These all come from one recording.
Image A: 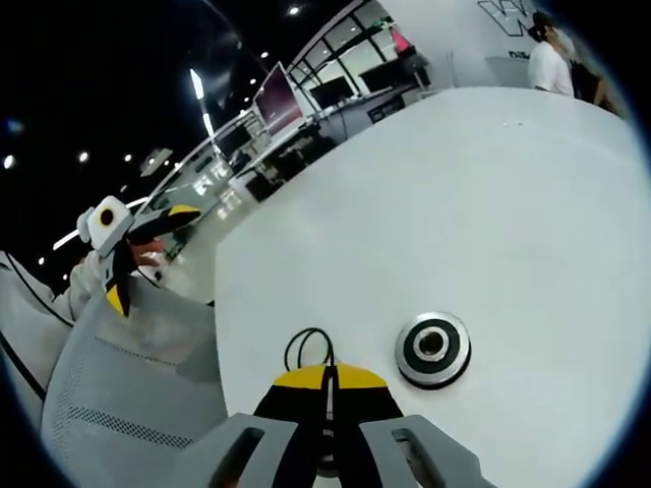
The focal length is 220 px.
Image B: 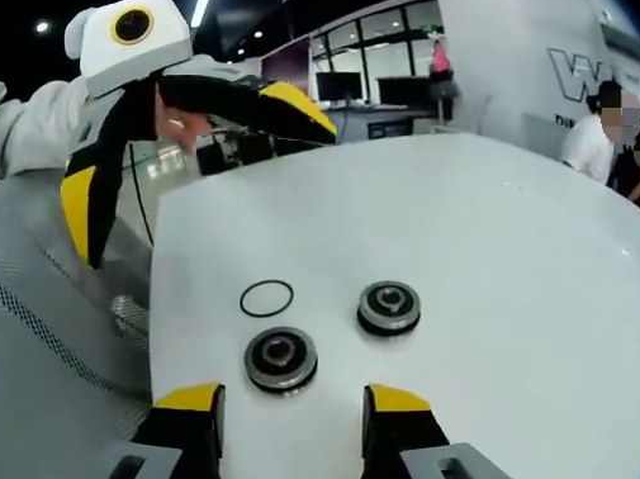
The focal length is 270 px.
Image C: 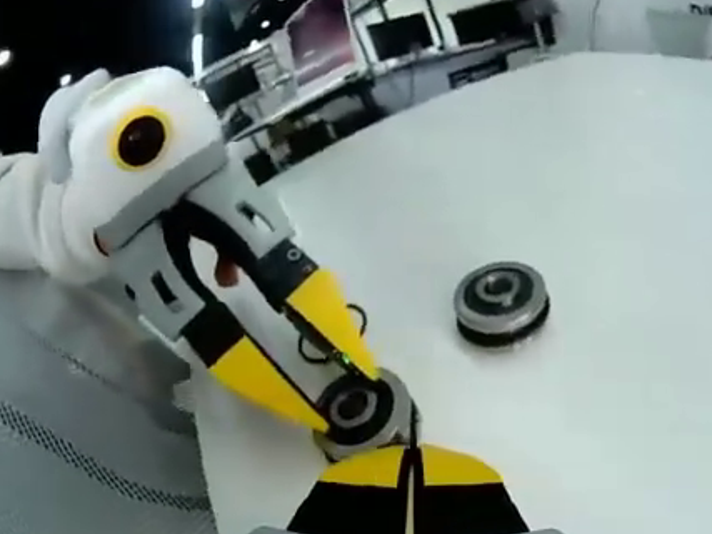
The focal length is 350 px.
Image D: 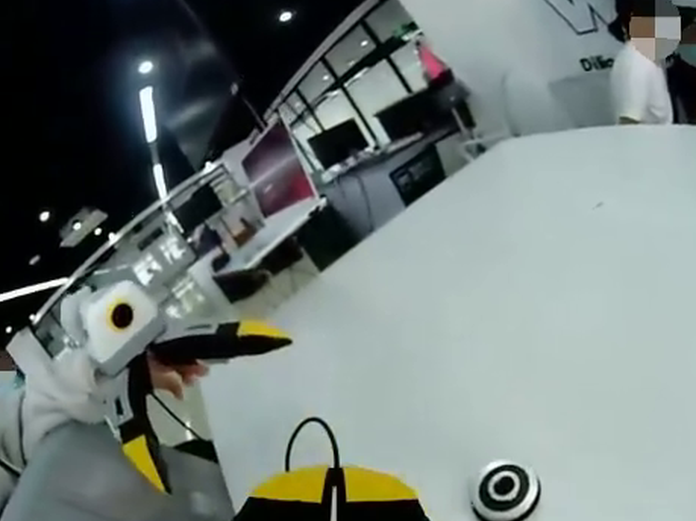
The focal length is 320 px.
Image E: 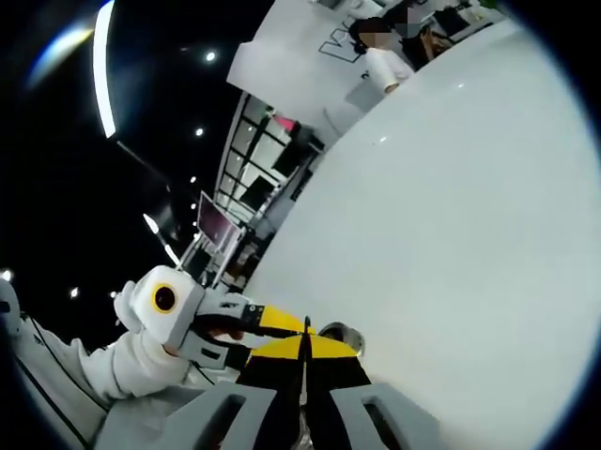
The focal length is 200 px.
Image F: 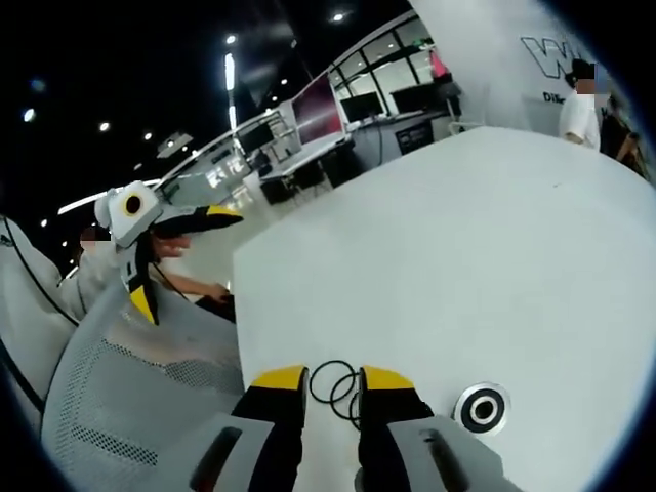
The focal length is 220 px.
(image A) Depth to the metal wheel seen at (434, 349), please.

9.3 cm.

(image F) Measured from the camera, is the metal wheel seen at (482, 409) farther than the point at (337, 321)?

No.

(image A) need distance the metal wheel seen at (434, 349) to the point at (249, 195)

404.2 cm.

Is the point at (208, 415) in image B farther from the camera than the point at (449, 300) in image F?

No.

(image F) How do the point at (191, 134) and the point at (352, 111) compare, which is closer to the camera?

The point at (352, 111).

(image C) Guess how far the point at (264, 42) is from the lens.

415.7 cm.

